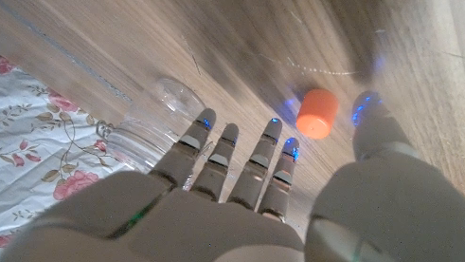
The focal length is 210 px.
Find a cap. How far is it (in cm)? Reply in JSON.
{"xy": [313, 114], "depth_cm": 14.6}
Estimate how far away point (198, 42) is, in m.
0.17
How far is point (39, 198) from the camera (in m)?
0.44
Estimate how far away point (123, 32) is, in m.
0.20
